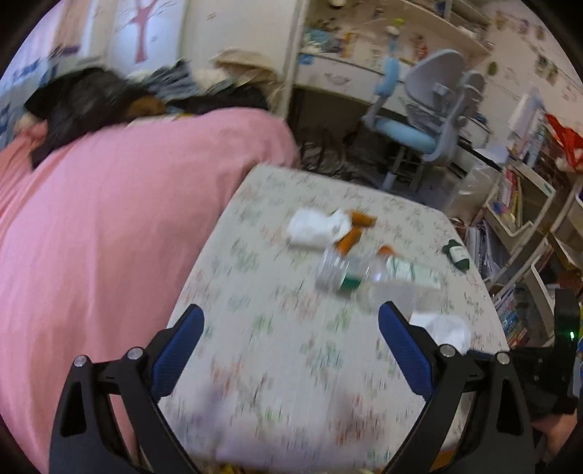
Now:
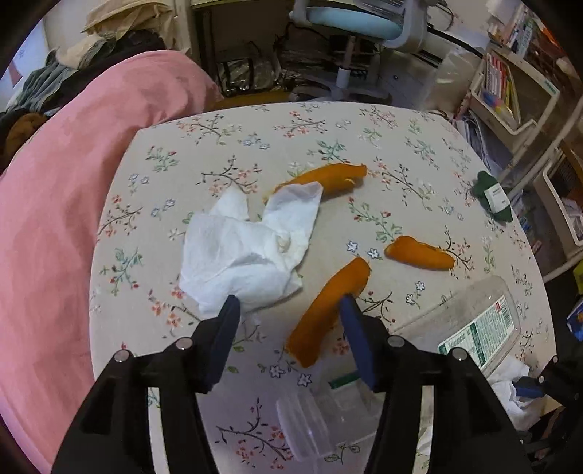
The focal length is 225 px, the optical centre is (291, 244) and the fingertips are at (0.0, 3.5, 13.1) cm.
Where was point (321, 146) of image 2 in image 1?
[358, 207]
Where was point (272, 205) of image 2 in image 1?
[331, 218]
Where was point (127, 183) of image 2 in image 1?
[255, 184]
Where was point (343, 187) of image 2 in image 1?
[363, 223]
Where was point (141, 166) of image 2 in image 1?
[264, 181]
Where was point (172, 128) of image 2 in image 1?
[281, 172]
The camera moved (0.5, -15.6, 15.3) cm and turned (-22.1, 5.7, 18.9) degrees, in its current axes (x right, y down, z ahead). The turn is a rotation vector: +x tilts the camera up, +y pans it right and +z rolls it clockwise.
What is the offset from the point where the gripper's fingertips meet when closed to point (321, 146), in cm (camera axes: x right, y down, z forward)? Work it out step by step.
In image 1: (358, 207)
Lens distortion: small
Without the rotation = (358, 207) rotated by (22.1, -5.7, -18.9) degrees = (310, 90)
Shift in y = 90 - 146 = -56 px
Pixels from centre = 90 - 244 = -154 px
Depth = (focal length * move down - pixels from centre * move ahead) / shift = (225 * (-15.6) - (-154) * 15.3) / (-56) = (-3510 - (-2356.2)) / (-56) = -1153.8 / (-56) = 20.6 cm
Right of the camera ≈ 3.0 cm
Down from the camera ≈ -9.7 cm
From the fingertips = (right, down, depth) - fingertips = (3.0, -9.7, 20.6) - (0.0, 3.5, 13.1) = (3.0, -13.2, 7.5) cm
Between the fingers? no
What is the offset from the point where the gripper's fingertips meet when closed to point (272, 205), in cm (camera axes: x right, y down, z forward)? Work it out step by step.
In image 1: (331, 218)
Lens distortion: small
Without the rotation = (331, 218) rotated by (22.1, -5.7, -18.9) degrees = (285, 113)
Shift in y = 113 - 205 = -92 px
Pixels from centre = 113 - 244 = -131 px
Depth = (focal length * move down - pixels from centre * move ahead) / shift = (225 * (-15.6) - (-131) * 15.3) / (-92) = (-3510 - (-2004.3)) / (-92) = -1505.7 / (-92) = 16.4 cm
Right of the camera = (x - centre x) * depth / focal length = (272 - 291) * 16.4 / 225 = -1.4 cm
Down from the camera = (y - centre y) * depth / focal length = (205 - 244) * 16.4 / 225 = -2.8 cm
From the fingertips = (right, down, depth) - fingertips = (-1.4, -2.8, 16.4) - (0.0, 3.5, 13.1) = (-1.4, -6.3, 3.3) cm
Between the fingers? no
